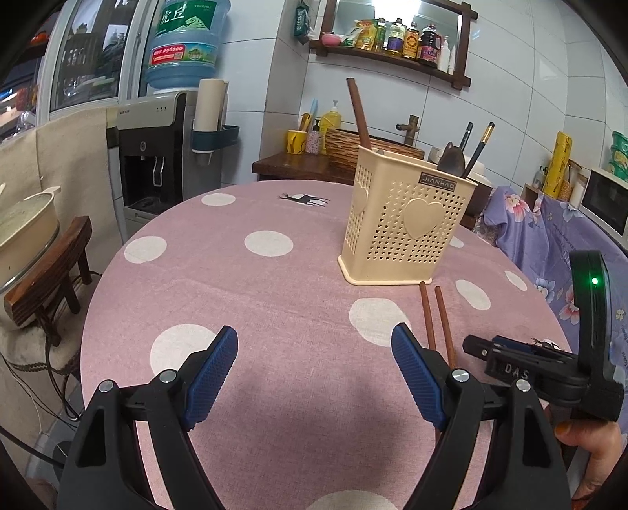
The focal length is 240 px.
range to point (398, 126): 849 mm.
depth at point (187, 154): 618 mm.
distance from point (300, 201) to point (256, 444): 446 mm.
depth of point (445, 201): 236 mm.
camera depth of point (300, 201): 493 mm.
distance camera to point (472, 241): 486 mm.
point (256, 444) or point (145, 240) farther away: Point (145, 240).
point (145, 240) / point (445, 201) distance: 405 mm.
